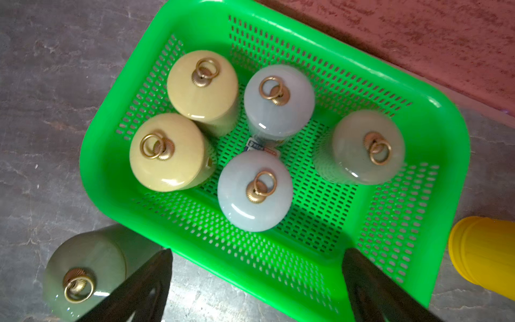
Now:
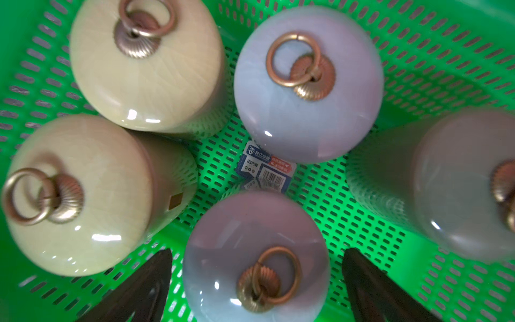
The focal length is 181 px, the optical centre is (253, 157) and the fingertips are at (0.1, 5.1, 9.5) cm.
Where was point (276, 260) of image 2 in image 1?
[265, 177]
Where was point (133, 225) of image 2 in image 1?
[195, 164]
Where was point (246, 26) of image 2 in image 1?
[252, 72]
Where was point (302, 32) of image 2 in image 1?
[274, 76]
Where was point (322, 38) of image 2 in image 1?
[283, 78]
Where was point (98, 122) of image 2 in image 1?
[179, 116]
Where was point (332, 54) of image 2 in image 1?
[288, 85]
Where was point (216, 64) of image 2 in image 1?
[235, 91]
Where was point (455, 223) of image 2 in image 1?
[353, 165]
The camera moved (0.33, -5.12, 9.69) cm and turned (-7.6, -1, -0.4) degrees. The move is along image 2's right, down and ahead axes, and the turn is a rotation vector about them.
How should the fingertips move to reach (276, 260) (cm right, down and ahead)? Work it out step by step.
Same point in image 1: (265, 177)
Lens distortion: small
Corrected for the turn = (265, 177) rotated by (7.6, 1, 0.4) degrees = (268, 153)
Parallax in y = 153 − 260 = -107 px
Pixels from centre = 153 − 157 = -4 px
Depth = (focal length × move down − pixels from centre × move ahead) / parallax = (181 × (-5.12) − (-4) × 9.69) / (-107) = (-926.72 − (-38.76)) / (-107) = -887.96 / (-107) = 8.3 cm
Right of the camera ≈ 1.1 cm
Down from the camera ≈ 4.4 cm
Offset = (right, down, depth) − fingertips = (1.1, 4.4, 8.3) − (0.1, 5.1, 9.5) = (1.0, -0.7, -1.2) cm
Would closing now pinch that exact spot? maybe
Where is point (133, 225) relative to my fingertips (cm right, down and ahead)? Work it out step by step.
Same point in image 1: (195, 164)
Lens distortion: small
Corrected for the turn = (195, 164) rotated by (7.6, 1, 0.4) degrees = (198, 140)
Parallax in y = 140 − 225 = -85 px
Pixels from centre = 140 − 157 = -17 px
Depth = (focal length × move down − pixels from centre × move ahead) / parallax = (181 × (-5.12) − (-17) × 9.69) / (-85) = (-926.72 − (-164.73)) / (-85) = -761.99 / (-85) = 9.0 cm
Right of the camera ≈ -6.0 cm
Down from the camera ≈ 3.1 cm
Offset = (right, down, depth) − fingertips = (-6.0, 3.1, 9.0) − (0.1, 5.1, 9.5) = (-6.1, -2.0, -0.5) cm
Would closing now pinch that exact spot? no
